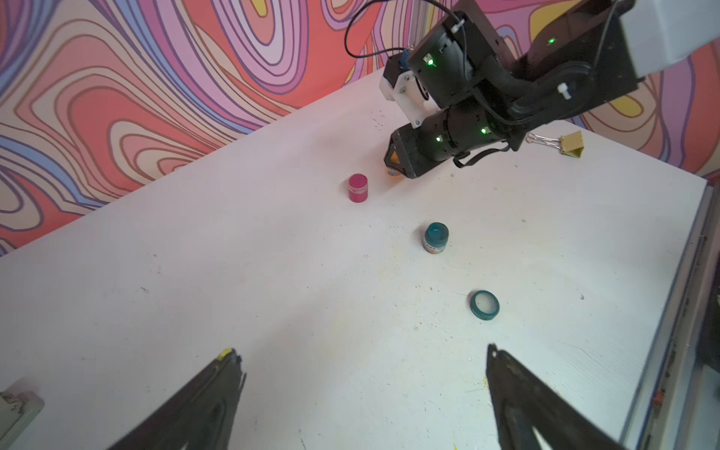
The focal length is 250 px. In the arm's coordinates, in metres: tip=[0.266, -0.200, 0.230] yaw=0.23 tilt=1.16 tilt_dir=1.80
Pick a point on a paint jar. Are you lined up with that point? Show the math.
Paint jar: pixel (436, 233)
Spot straight below the gripper: (362, 414)
Offset right in the image ≈ 0.106 m
Offset up in the image ≈ 0.196 m
Image right, in the arm's axes = (cos(yaw), sin(yaw)) = (cos(0.23), sin(0.23)) = (0.974, 0.228)
Image up, in the arm's axes = (-sin(yaw), cos(yaw)) = (-0.228, 0.974)
Move = offset right · image right + offset up · image up = 0.106 · (0.974, 0.228) + 0.196 · (-0.228, 0.974) = (0.059, 0.215) m
Target = tip + move = (0.266, -0.200) + (0.059, 0.215) = (0.325, 0.015) m
Length of the move = √(0.059² + 0.215²) = 0.223 m
Lined up (within 0.02 m)? 0.223 ≥ 0.02, so no
